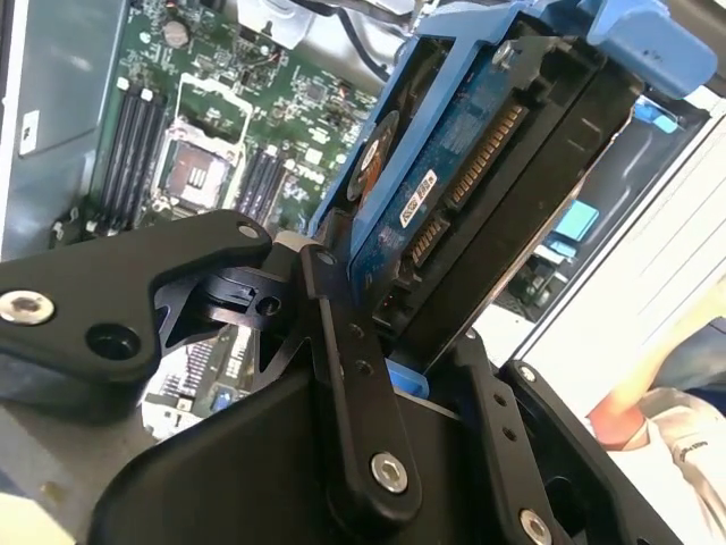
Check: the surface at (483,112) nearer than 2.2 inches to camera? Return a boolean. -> False
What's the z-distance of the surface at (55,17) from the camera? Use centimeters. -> 28 centimeters.
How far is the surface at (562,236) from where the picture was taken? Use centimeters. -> 34 centimeters.
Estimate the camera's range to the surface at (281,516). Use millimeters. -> 60 millimeters.
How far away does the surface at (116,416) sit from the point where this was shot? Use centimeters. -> 6 centimeters.
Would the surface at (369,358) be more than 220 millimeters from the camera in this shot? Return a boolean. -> False
